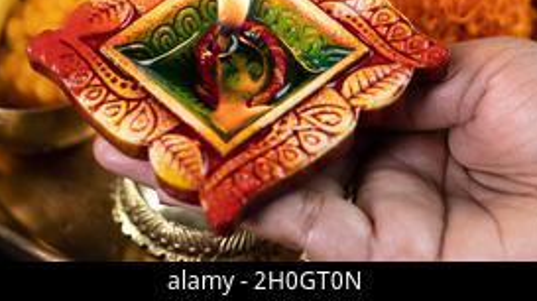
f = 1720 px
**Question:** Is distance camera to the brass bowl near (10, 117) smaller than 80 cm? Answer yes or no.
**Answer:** yes

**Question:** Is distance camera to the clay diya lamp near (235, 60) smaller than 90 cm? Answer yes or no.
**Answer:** yes

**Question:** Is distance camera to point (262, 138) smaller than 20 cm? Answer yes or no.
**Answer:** no

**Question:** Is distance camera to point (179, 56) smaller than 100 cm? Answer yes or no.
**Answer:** yes

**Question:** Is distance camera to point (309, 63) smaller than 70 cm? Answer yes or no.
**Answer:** yes

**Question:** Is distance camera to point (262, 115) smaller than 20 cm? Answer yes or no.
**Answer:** no

